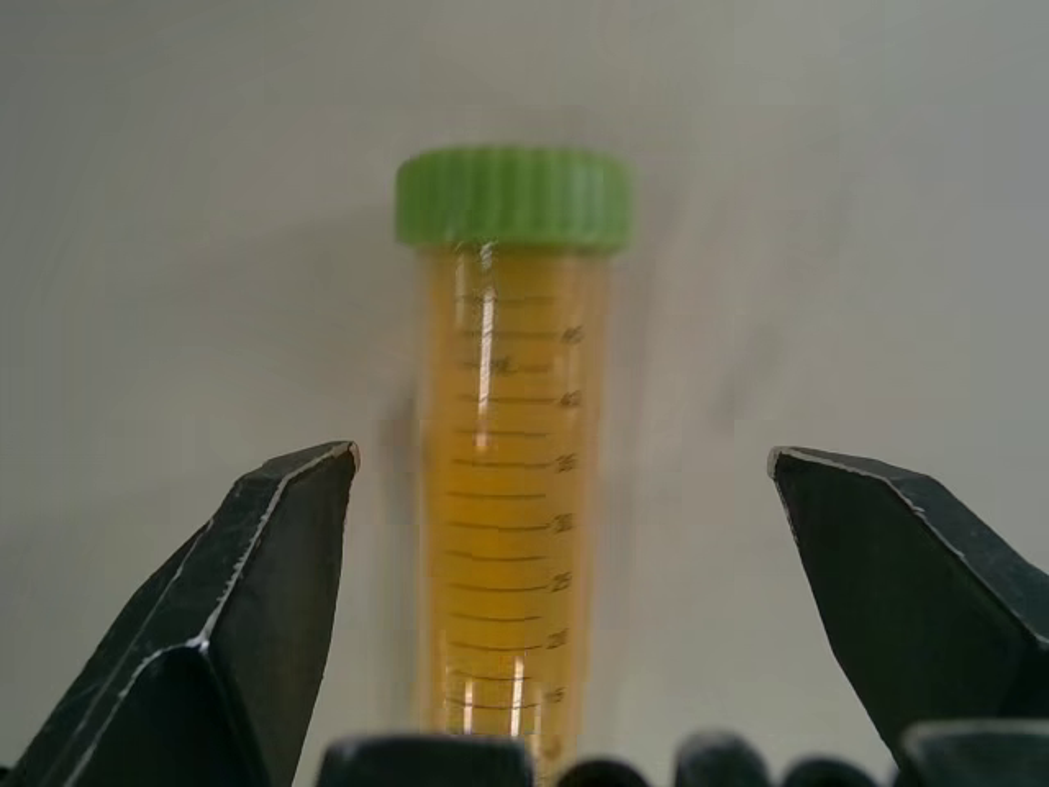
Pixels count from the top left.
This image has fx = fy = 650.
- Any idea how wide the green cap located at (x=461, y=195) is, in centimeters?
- 1.4 centimeters
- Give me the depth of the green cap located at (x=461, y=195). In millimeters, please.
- 95 millimeters
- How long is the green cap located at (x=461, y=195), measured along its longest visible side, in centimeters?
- 3.7 centimeters
